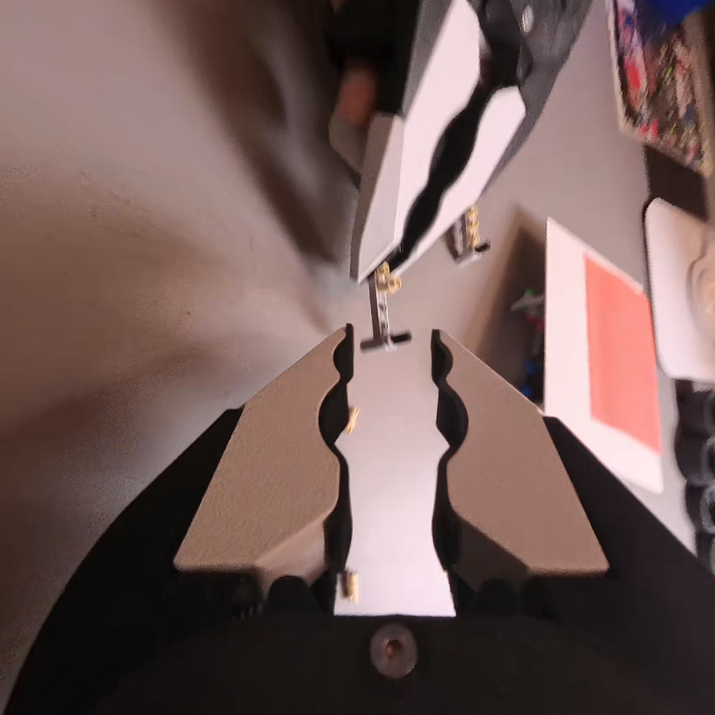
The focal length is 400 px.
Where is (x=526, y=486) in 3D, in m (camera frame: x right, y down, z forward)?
(0.032, 0.025, 0.072)

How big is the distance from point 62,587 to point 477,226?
0.240 meters

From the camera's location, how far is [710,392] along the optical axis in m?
0.328

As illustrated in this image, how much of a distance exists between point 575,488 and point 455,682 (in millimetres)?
42

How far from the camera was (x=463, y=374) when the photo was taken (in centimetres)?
10.6

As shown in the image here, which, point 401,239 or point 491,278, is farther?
point 491,278

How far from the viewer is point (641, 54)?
391mm

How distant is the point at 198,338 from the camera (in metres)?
0.166

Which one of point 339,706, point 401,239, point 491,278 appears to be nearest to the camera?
point 339,706

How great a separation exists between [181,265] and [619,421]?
0.239 m

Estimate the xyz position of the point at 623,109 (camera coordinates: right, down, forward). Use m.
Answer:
(0.252, -0.233, 0.359)

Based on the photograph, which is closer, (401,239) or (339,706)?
(339,706)

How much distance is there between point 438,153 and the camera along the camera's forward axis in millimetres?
178

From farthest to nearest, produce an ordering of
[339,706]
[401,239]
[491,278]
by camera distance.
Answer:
[491,278]
[401,239]
[339,706]

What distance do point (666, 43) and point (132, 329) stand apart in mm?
610

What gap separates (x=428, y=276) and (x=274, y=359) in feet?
0.329

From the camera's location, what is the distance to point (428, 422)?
0.211 m

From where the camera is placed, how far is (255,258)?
18.2cm

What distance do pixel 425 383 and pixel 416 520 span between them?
0.071 metres

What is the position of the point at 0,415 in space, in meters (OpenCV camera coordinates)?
(-0.110, 0.019, 0.137)

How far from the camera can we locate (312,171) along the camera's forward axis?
0.201 meters

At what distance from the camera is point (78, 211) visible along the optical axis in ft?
0.509

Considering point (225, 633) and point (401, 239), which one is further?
point (401, 239)
